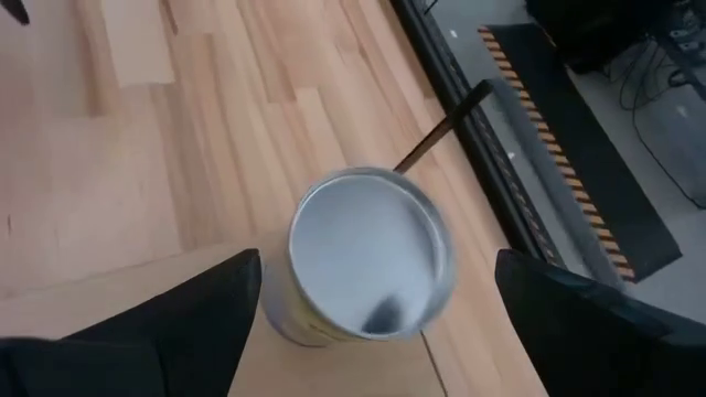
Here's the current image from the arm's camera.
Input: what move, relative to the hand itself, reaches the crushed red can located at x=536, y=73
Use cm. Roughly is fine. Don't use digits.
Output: No crushed red can in view
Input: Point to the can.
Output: x=370, y=265
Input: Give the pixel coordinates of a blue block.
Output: No blue block in this image
